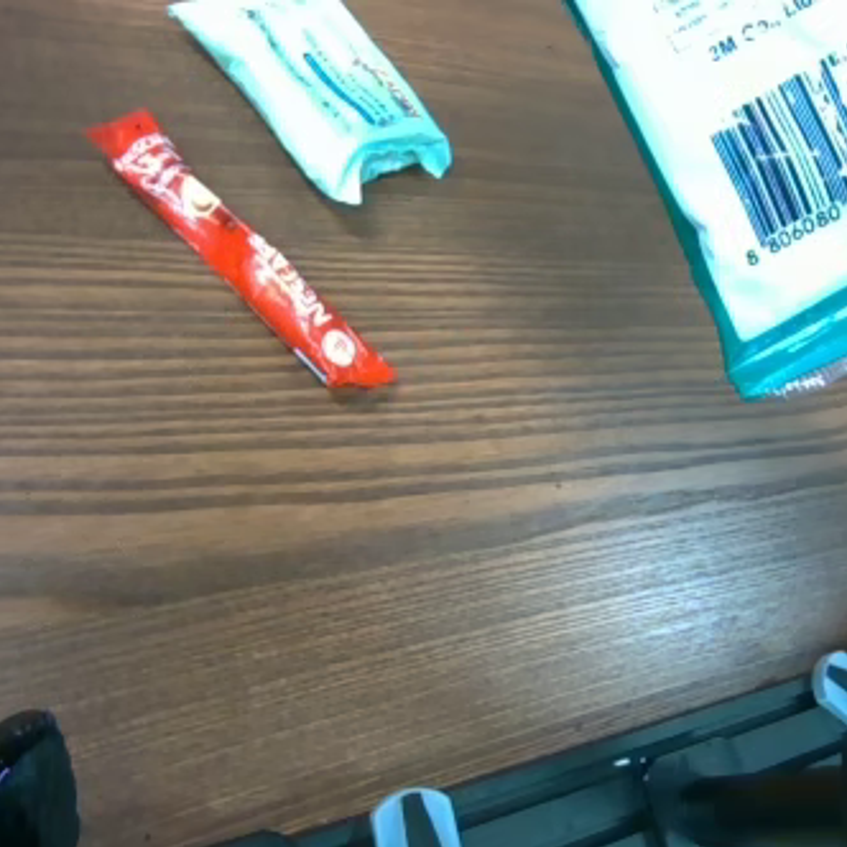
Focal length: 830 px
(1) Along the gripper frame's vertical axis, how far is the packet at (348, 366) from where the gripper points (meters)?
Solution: Down by 0.039 meters.
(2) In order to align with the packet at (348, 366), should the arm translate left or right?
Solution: Left.
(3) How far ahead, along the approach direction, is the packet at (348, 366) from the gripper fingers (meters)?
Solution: ~0.242 meters.
